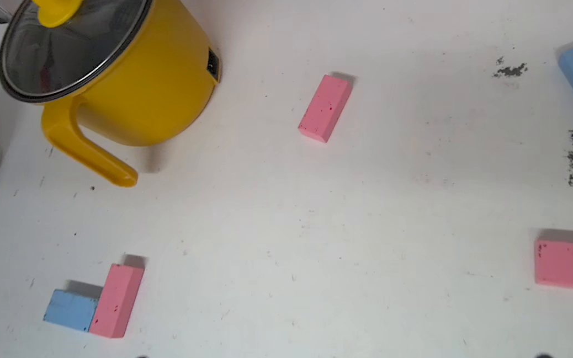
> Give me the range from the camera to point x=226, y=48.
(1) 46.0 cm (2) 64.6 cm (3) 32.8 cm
1
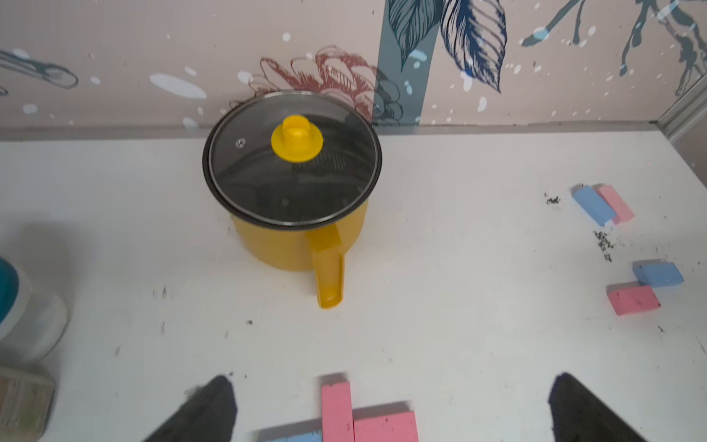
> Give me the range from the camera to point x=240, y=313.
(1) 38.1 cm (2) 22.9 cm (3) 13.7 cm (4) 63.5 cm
1
